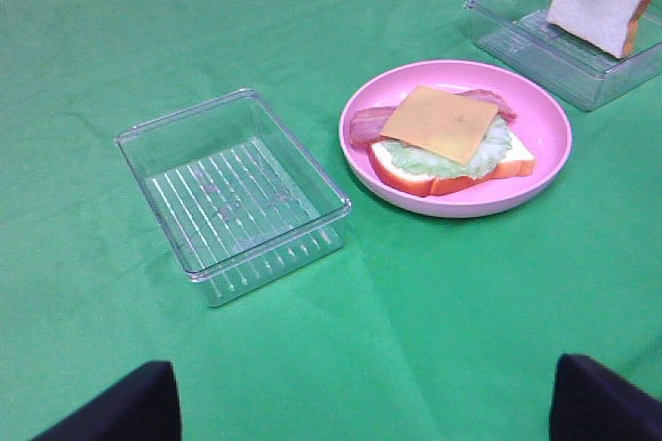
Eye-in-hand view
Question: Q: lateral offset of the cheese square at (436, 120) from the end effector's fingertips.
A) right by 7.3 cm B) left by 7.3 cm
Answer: A

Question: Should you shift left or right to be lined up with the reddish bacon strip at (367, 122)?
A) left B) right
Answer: B

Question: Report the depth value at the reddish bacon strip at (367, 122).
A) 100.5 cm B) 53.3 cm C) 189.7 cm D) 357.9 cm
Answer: B

